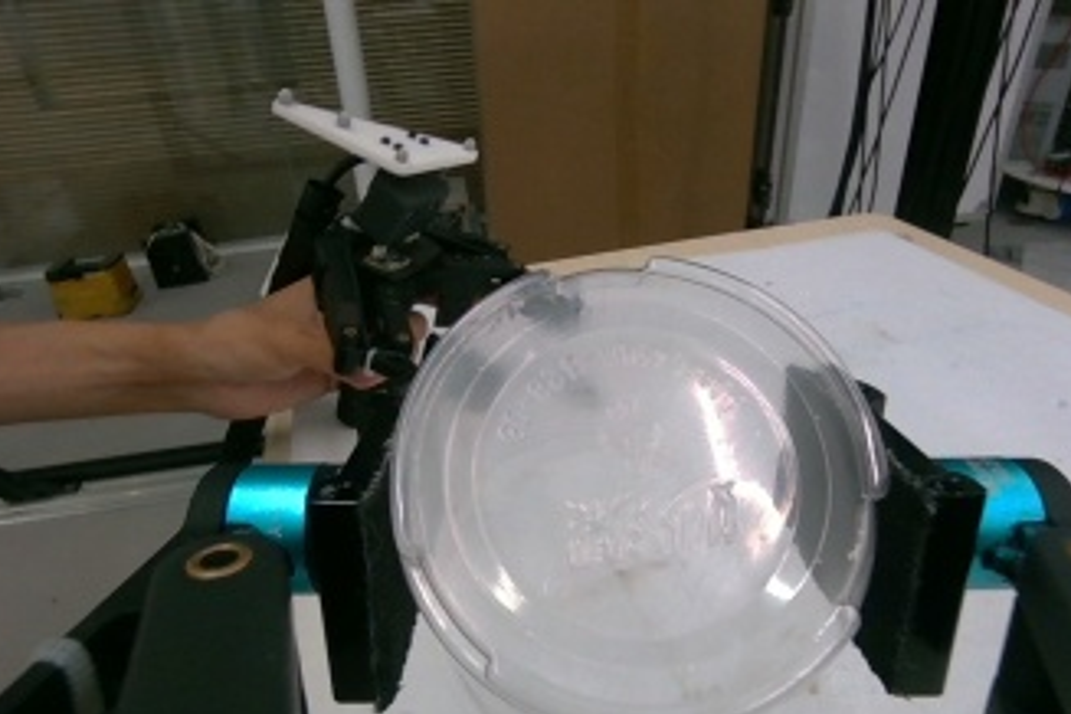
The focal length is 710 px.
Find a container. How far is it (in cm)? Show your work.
Location: (640, 460)
Edge pixels: (516, 284), (758, 708)
Apparent size = sqrt((758 - 516)^2 + (708 - 284)^2) = 488 px
True size: about 5.3 cm
Distance from the camera = focal length * true size / apparent size = 710 * 5.3 / 488 = 7.7 cm
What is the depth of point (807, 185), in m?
2.099
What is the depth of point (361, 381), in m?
0.374
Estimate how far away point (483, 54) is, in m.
1.738
